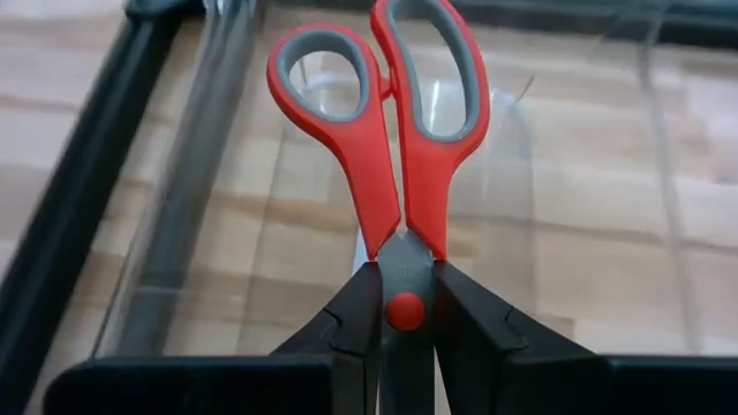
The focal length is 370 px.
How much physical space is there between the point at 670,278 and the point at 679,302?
1.2cm

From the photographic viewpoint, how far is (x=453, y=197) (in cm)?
20.5

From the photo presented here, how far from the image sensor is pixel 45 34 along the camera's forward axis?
234 millimetres

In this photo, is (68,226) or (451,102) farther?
(451,102)

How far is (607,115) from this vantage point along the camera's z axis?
8.76 inches

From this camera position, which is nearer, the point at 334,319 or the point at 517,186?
the point at 334,319

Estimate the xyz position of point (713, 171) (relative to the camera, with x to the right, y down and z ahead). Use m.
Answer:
(0.194, -0.023, 0.210)

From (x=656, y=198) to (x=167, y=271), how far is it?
0.873 feet

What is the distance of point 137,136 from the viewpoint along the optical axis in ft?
0.71

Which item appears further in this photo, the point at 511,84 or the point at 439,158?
the point at 511,84

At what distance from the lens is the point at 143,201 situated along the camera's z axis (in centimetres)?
20.3

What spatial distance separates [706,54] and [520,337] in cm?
28.3

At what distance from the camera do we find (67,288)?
7.25 inches

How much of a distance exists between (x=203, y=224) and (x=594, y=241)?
21.0cm

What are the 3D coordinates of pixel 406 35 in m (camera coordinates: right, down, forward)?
(0.022, -0.115, 0.243)

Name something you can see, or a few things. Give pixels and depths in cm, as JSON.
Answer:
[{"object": "pivot screw", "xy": [404, 309], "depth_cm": 8.9}]

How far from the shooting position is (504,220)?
7.89 inches

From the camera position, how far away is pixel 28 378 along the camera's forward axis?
170 mm
